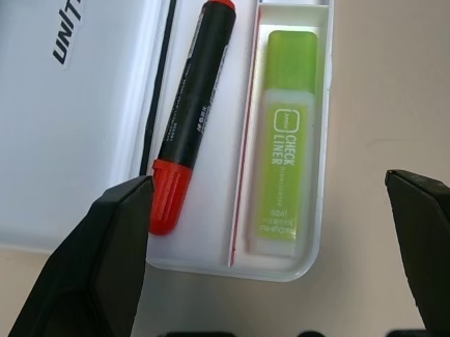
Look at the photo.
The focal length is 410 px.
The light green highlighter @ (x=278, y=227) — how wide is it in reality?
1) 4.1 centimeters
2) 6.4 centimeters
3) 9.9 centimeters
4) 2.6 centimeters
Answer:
4
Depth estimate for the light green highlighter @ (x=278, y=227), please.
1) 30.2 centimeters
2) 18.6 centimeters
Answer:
2
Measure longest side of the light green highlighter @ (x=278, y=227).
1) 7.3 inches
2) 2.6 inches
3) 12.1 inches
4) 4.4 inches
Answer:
4
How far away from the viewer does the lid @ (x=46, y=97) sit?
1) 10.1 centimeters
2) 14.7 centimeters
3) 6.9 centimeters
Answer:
2
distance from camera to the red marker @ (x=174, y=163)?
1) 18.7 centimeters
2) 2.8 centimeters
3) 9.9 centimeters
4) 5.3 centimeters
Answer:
1
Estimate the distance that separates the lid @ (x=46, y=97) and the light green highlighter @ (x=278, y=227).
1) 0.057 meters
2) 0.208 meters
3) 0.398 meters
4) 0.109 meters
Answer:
4
